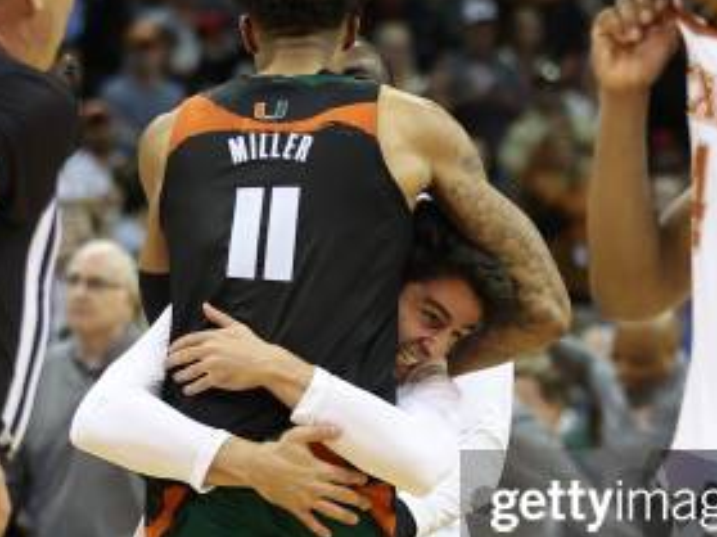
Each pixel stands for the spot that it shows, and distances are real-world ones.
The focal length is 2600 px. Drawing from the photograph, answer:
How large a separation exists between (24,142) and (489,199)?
1147 millimetres

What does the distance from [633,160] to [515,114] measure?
12.6 metres

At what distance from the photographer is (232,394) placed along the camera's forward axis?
5.34m

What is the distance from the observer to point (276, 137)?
541 centimetres

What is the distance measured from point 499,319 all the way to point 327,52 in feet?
2.27

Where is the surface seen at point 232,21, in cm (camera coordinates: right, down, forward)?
(-91, -178, 1888)

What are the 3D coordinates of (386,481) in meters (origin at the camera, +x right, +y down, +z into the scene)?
(0.06, 0.44, 5.35)

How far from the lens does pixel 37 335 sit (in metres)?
5.01

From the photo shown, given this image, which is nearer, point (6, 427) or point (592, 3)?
point (6, 427)

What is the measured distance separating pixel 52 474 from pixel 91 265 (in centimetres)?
79

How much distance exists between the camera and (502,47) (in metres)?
20.2

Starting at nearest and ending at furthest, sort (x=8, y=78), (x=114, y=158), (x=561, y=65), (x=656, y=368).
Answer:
(x=8, y=78) → (x=656, y=368) → (x=114, y=158) → (x=561, y=65)

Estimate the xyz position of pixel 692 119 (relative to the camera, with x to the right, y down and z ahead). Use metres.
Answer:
(0.70, -0.31, 5.50)

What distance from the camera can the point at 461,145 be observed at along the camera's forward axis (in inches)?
216

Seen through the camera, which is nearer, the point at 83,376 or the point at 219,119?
the point at 219,119

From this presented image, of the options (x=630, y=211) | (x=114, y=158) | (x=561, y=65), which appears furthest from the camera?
(x=561, y=65)

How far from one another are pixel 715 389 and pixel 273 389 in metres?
0.91

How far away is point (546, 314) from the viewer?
18.6ft

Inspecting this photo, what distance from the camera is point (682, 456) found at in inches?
214

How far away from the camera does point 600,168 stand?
575 centimetres

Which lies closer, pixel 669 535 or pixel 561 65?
pixel 669 535

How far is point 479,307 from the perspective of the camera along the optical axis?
5681 millimetres

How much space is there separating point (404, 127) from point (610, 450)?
5111mm
